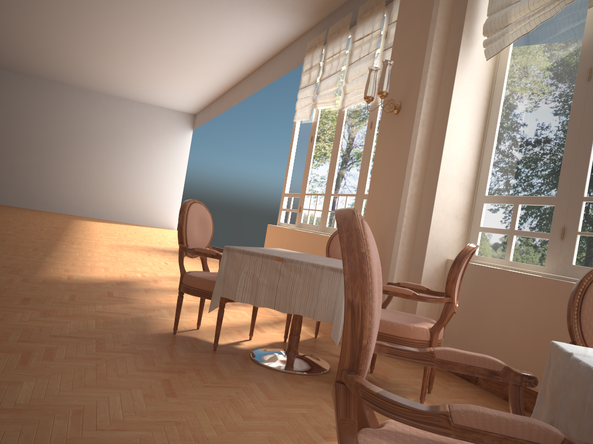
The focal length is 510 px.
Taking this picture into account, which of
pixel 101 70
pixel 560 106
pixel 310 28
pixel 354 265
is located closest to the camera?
pixel 354 265

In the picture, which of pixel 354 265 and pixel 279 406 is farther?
pixel 279 406

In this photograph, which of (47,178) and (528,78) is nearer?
(528,78)

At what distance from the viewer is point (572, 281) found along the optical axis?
10.0 ft

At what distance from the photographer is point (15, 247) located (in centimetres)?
657

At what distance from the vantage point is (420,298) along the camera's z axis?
2.75 metres

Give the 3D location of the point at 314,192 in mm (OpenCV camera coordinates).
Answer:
(236, -474, 6863)

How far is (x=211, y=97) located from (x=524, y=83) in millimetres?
11859

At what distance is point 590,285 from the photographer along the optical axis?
1.82 m

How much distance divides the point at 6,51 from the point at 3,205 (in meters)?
4.76

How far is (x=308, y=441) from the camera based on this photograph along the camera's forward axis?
2.10 meters

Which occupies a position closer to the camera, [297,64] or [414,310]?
[414,310]

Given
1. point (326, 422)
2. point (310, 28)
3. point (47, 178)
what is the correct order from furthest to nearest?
point (47, 178), point (310, 28), point (326, 422)

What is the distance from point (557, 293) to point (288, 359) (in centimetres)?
163

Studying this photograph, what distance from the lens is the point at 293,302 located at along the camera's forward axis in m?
2.86

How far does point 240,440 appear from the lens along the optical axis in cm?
202

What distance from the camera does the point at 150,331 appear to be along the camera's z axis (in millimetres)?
3456

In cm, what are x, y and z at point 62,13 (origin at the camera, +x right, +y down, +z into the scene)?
(-428, -395, 940)

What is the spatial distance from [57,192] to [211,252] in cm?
1467

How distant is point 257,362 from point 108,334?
0.96 meters

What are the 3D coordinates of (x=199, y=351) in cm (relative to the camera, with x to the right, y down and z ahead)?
(-60, 76, 318)

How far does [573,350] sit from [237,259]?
6.69 ft

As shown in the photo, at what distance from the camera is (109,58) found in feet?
39.4
